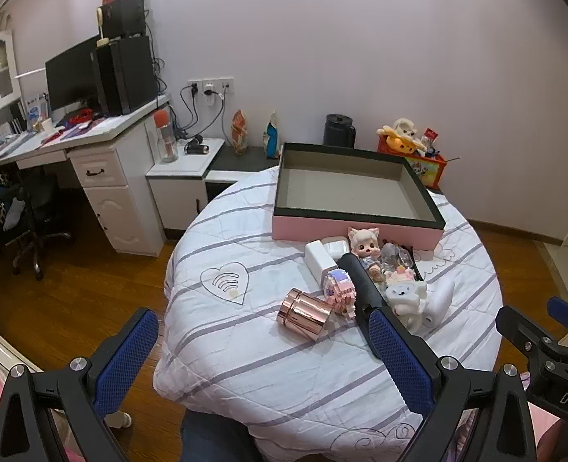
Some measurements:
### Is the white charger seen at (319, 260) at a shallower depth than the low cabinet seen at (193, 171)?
Yes.

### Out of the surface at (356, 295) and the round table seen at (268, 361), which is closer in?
The round table seen at (268, 361).

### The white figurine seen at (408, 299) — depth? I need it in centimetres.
25.1 cm.

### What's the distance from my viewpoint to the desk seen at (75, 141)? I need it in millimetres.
756 mm.

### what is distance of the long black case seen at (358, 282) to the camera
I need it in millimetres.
310 mm.

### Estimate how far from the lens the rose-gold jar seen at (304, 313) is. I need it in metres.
0.262 m.

